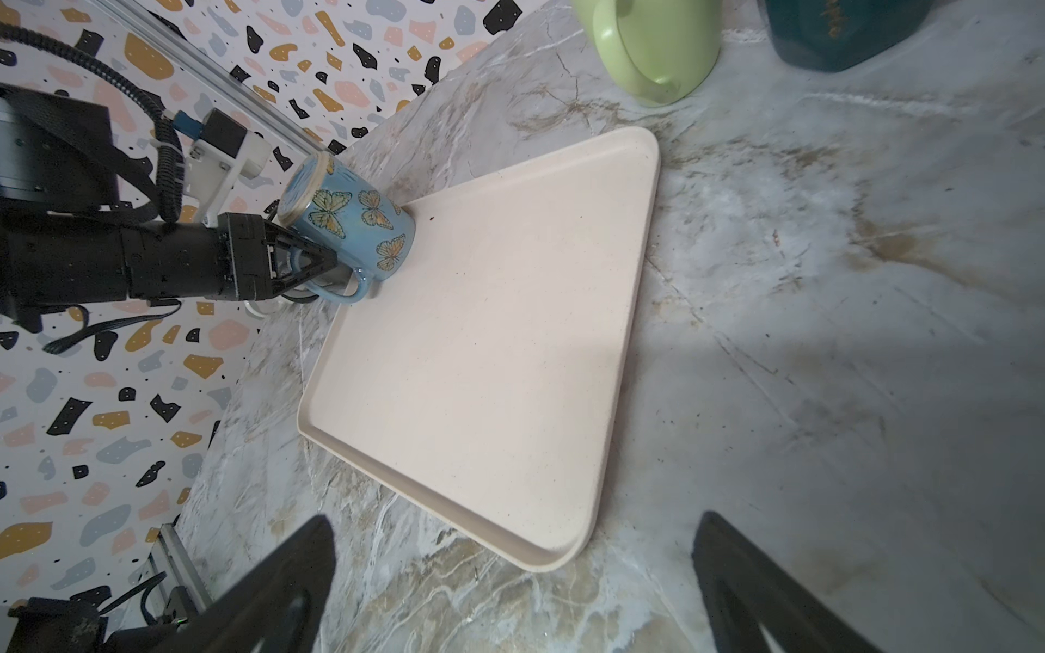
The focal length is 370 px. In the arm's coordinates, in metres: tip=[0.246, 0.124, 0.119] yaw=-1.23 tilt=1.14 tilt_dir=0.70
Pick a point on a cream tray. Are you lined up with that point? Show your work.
Cream tray: pixel (480, 350)
Going straight down, the gripper lands at: (657, 549)
Offset right in the image ≈ -0.111 m
Offset up in the image ≈ 0.127 m
Image right, in the arm's axes = (cos(yaw), sin(yaw)) = (cos(-1.23), sin(-1.23)) = (0.334, -0.942)
Image up, in the arm's axes = (-sin(yaw), cos(yaw)) = (0.942, 0.334)
Move = offset right · image right + offset up · image up = -0.111 · (0.334, -0.942) + 0.127 · (0.942, 0.334) = (0.083, 0.147) m
New position = tip + move = (0.246, 0.124) + (0.083, 0.147) = (0.329, 0.271) m
Length of the move = √(0.083² + 0.147²) = 0.169 m
Lined up (within 0.02 m)? 0.169 ≥ 0.02, so no
